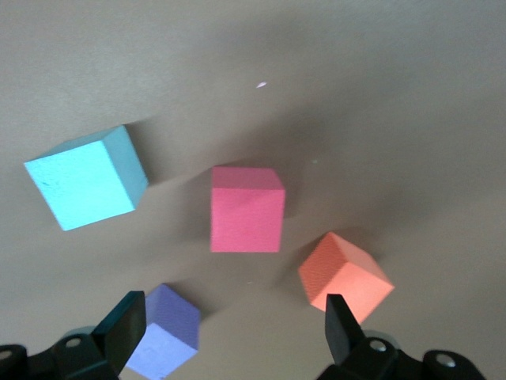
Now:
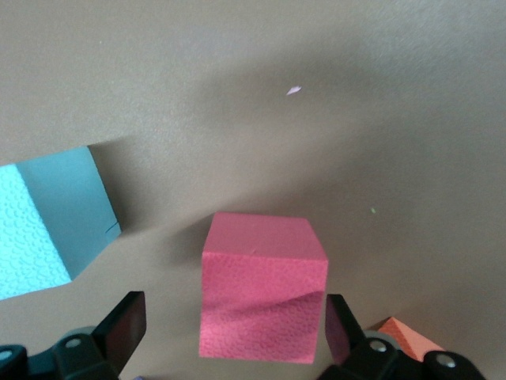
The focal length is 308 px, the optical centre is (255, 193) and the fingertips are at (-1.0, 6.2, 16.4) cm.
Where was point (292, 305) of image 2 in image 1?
[265, 217]
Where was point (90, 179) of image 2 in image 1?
[129, 148]
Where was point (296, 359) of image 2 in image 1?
[268, 250]
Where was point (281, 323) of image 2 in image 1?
[258, 227]
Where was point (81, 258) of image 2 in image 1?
[135, 197]
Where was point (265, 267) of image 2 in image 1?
[248, 195]
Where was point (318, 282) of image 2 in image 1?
[280, 202]
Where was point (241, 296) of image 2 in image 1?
[235, 212]
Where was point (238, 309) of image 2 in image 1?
[233, 220]
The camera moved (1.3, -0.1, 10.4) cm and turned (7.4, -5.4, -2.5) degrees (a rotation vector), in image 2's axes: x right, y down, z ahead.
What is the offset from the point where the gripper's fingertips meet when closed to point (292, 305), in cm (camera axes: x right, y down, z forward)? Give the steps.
In image 1: (265, 217)
Lens distortion: small
Without the rotation = (265, 217) rotated by (-7.4, 5.4, 2.5) degrees = (293, 259)
Parallax in y = 259 − 305 = -46 px
Pixels from centre = 259 − 193 = 66 px
Depth = (focal length × move down − pixels from centre × move ahead) / parallax = (308 × (-0.1) − 66 × 10.4) / (-46) = (-30.8 − 686.4) / (-46) = -717.2 / (-46) = 15.6 cm
Right of the camera = (x − centre x) × depth / focal length = (292 − 255) × 15.6 / 308 = 1.9 cm
Down from the camera = (y − centre y) × depth / focal length = (305 − 193) × 15.6 / 308 = 5.7 cm
Offset = (right, down, depth) − fingertips = (1.9, 5.7, 15.6) − (-1.0, 6.2, 16.4) = (2.9, -0.5, -0.8) cm
If I closed now, would that point be between the fingertips? maybe
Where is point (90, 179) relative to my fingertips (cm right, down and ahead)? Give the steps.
In image 1: (129, 148)
Lens distortion: small
Without the rotation = (129, 148) rotated by (-7.4, 5.4, 2.5) degrees = (164, 184)
Parallax in x = 164 − 90 = 74 px
Pixels from centre = 164 − 255 = -91 px
Depth = (focal length × move right − pixels from centre × move ahead) / parallax = (308 × 1.3 − (-91) × 10.4) / 74 = (400.4 − (-946.4)) / 74 = 1346.8 / 74 = 18.2 cm
Right of the camera ≈ -9.9 cm
Down from the camera ≈ -0.8 cm
Offset = (right, down, depth) − fingertips = (-9.9, -0.8, 18.2) − (-1.0, 6.2, 16.4) = (-8.9, -7.0, 1.8) cm
If I closed now, would that point be between the fingertips? no
